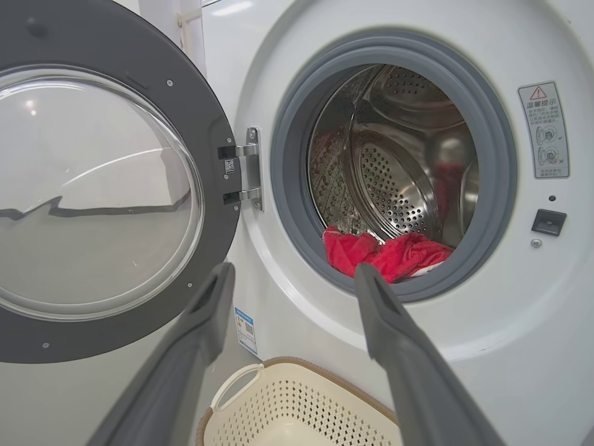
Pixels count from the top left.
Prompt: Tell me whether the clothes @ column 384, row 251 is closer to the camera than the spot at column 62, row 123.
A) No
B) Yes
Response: A)

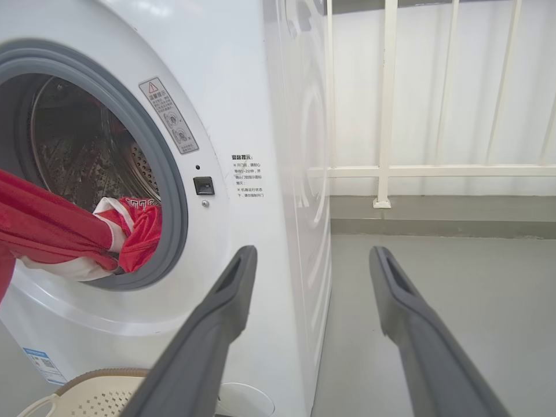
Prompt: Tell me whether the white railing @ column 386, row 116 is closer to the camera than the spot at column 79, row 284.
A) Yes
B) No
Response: B)

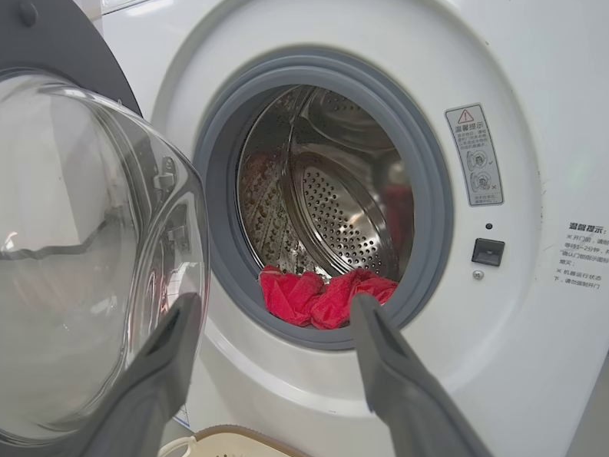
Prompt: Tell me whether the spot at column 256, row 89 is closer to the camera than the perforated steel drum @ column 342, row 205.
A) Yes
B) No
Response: A)

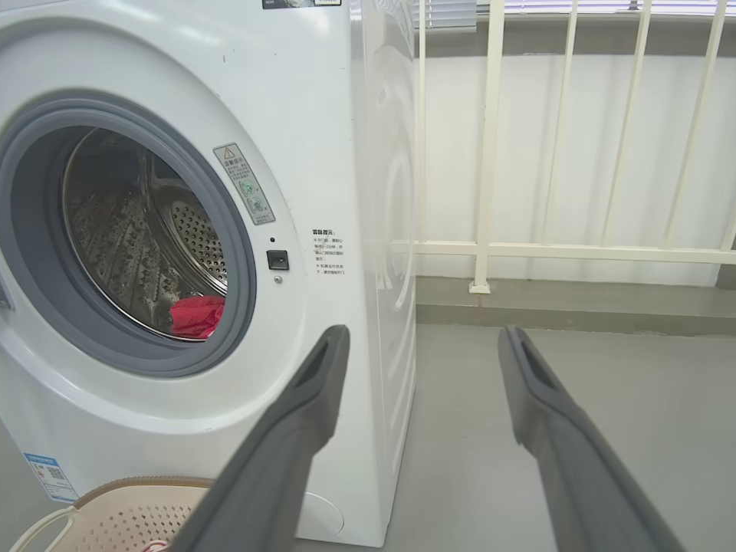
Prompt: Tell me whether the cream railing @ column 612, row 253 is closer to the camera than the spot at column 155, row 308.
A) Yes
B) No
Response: B)

